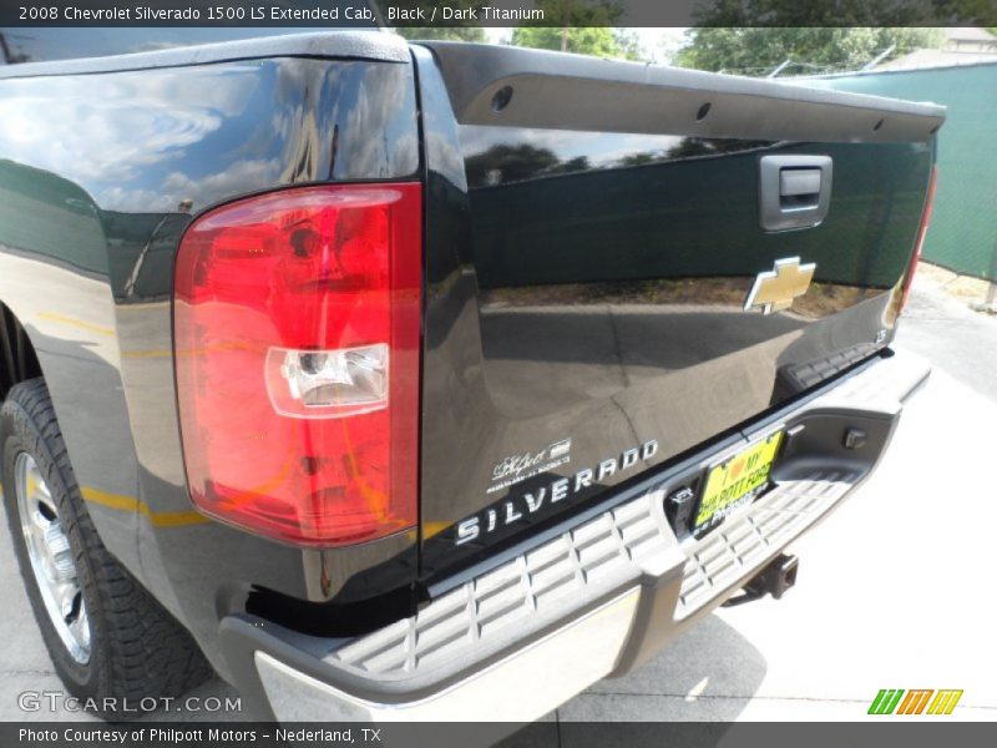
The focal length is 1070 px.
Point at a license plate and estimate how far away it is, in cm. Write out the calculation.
Location: (735, 483)
Endpoints: (693, 534), (782, 431)
Apparent size = sqrt((782 - 693)^2 + (534 - 431)^2) = 136 px
Actual size: about 25.5 cm
Depth = focal length * actual size / apparent size = 1070 * 25.5 / 136 = 200.6 cm
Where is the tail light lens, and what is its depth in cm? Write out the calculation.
Location: (303, 362)
Endpoints: (300, 544), (305, 190)
Apparent size = sqrt((305 - 300)^2 + (544 - 190)^2) = 354 px
Actual size: about 46.3 cm
Depth = focal length * actual size / apparent size = 1070 * 46.3 / 354 = 139.9 cm
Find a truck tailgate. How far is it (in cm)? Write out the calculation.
Location: (636, 271)
Endpoints: (423, 417), (935, 106)
Apparent size = sqrt((935 - 423)^2 + (417 - 106)^2) = 599 px
Actual size: about 93.1 cm
Depth = focal length * actual size / apparent size = 1070 * 93.1 / 599 = 166.3 cm
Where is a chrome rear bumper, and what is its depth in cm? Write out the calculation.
Location: (576, 589)
Endpoints: (277, 718), (925, 379)
Apparent size = sqrt((925 - 277)^2 + (718 - 379)^2) = 731 px
Actual size: about 109.1 cm
Depth = focal length * actual size / apparent size = 1070 * 109.1 / 731 = 159.7 cm
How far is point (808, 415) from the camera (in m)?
2.194
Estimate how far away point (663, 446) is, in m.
1.865
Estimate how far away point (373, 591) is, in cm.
150.0
